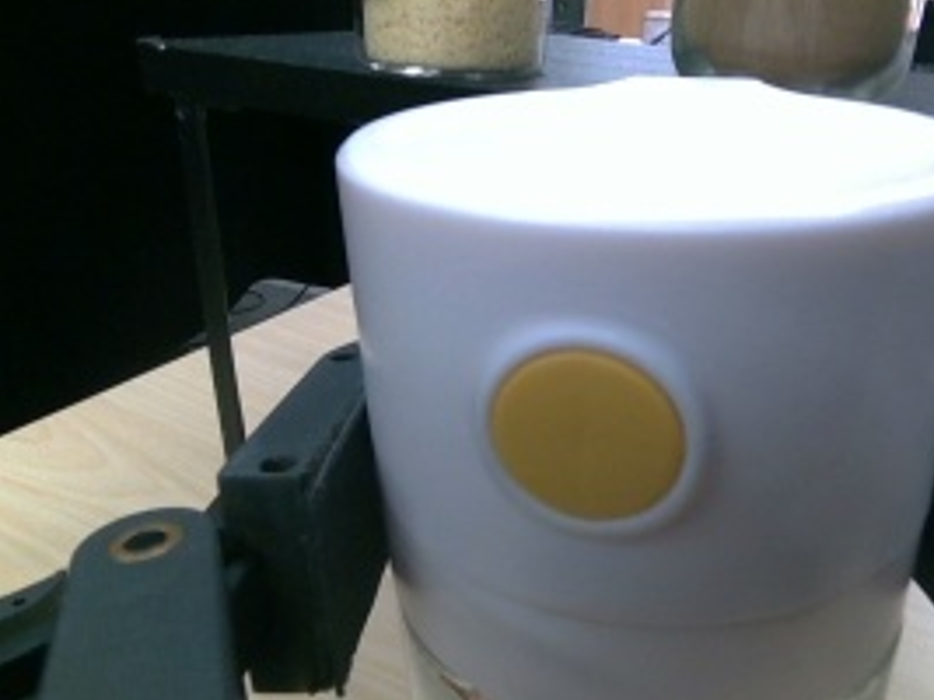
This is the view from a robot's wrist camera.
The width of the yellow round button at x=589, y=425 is 15 millimeters.
